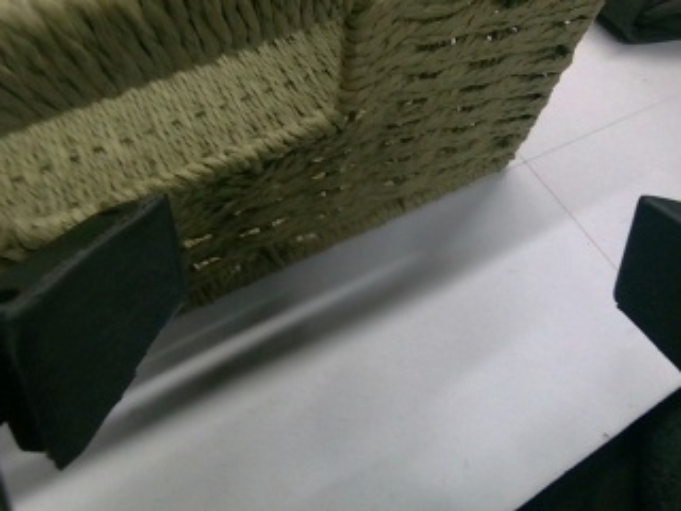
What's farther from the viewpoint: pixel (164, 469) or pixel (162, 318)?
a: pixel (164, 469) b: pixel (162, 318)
a
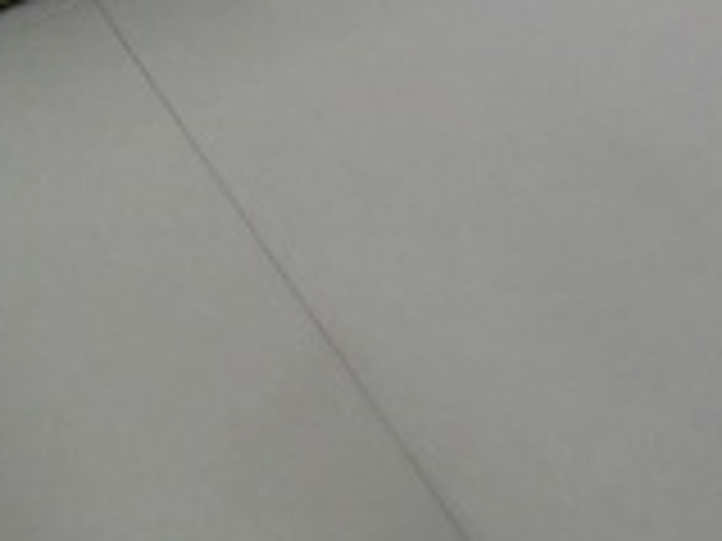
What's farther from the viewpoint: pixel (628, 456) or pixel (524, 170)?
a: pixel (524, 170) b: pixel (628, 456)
a
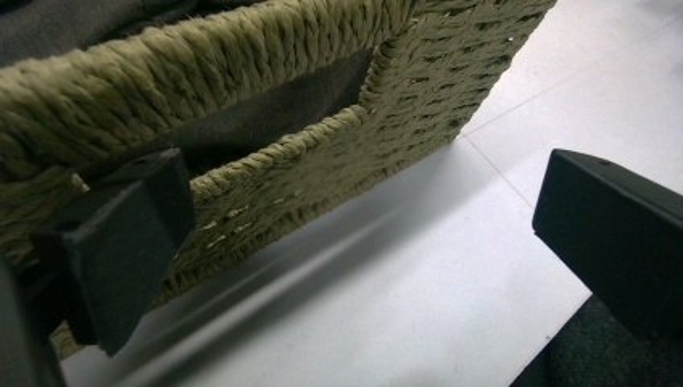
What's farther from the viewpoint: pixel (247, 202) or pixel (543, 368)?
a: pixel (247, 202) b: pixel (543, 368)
b
